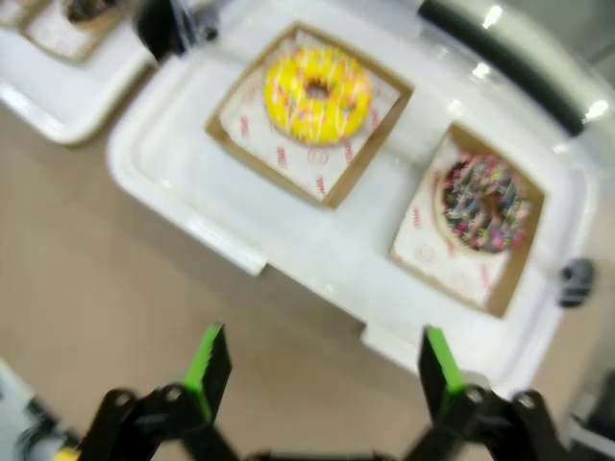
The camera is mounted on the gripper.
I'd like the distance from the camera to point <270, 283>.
29.8 centimetres
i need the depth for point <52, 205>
28.3 centimetres
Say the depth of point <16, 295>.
27.0 centimetres
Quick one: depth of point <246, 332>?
29.2 centimetres
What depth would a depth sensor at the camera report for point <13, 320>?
26.7 centimetres
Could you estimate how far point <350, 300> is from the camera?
29.5 centimetres
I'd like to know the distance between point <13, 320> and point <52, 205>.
13.4 centimetres
